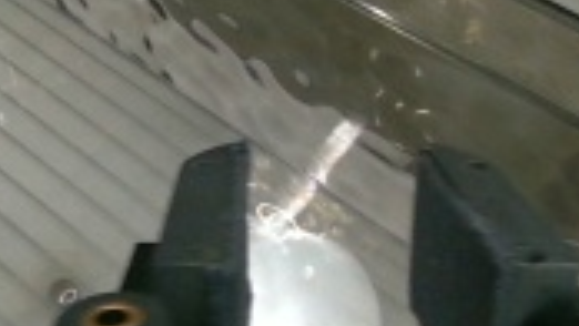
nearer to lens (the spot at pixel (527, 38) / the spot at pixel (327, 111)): the spot at pixel (527, 38)
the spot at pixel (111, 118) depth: 23 centimeters
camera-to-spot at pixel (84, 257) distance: 20 centimeters
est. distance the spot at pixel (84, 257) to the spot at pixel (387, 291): 9 centimeters
